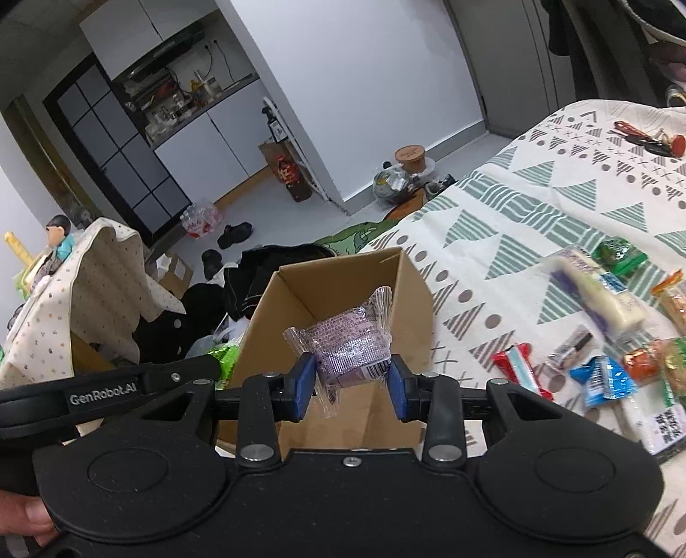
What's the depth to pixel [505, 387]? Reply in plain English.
0.083 meters or so.
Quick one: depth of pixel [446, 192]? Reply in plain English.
Pixel [446, 192] sits about 0.477 meters away.
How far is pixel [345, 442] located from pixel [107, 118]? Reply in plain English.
That's roughly 3.164 meters.
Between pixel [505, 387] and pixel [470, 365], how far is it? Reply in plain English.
Roughly 0.214 meters in a straight line.
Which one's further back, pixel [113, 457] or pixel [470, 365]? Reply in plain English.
I'd go with pixel [470, 365].
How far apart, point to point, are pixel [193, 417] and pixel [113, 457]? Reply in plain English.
Best guess: 0.026 meters.
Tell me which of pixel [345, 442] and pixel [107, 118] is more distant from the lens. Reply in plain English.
The more distant is pixel [107, 118].
